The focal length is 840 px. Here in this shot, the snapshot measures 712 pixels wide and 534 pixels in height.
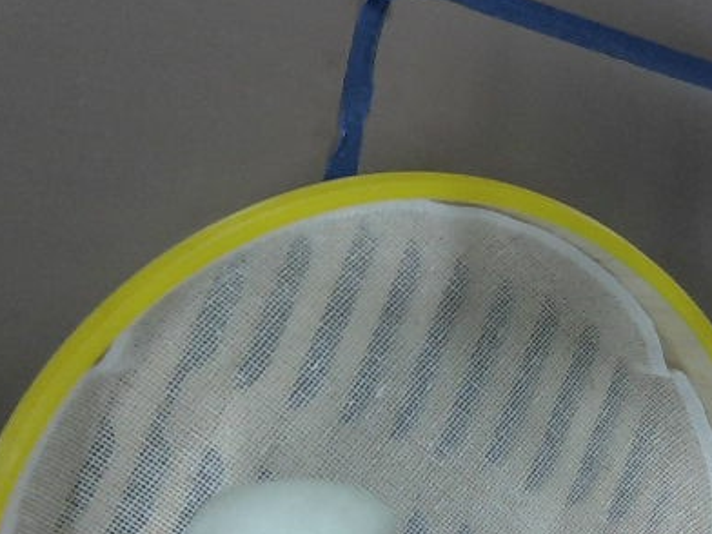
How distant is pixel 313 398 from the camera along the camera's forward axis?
0.25 metres

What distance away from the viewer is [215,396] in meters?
0.24

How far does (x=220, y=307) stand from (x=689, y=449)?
0.15m

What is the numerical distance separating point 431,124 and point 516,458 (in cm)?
11.1

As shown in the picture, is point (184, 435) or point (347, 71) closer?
point (184, 435)

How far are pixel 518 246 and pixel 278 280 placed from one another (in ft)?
0.23

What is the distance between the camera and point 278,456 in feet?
0.80

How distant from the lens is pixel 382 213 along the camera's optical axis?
0.23 meters

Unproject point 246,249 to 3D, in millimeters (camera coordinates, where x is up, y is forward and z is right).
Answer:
(4, 224, -29)

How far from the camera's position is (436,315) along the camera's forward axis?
0.823 feet

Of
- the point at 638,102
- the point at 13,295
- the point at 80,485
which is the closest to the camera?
the point at 80,485

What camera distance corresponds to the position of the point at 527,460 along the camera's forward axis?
26.2 centimetres

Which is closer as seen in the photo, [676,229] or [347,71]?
[347,71]

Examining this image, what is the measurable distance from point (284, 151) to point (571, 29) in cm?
11.0

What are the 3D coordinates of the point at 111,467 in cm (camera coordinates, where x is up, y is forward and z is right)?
(-5.4, 22.9, -6.5)

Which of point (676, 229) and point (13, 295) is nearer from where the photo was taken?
point (13, 295)

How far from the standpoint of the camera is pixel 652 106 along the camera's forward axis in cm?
29.8

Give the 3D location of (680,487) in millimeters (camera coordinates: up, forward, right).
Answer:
(-70, 257, 103)

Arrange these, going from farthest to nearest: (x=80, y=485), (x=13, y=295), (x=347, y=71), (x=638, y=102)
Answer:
(x=638, y=102)
(x=347, y=71)
(x=13, y=295)
(x=80, y=485)

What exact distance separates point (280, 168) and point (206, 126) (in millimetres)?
25

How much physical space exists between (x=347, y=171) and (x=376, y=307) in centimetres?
4.9

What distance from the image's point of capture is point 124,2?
0.835 feet

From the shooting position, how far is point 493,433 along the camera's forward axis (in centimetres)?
25.9
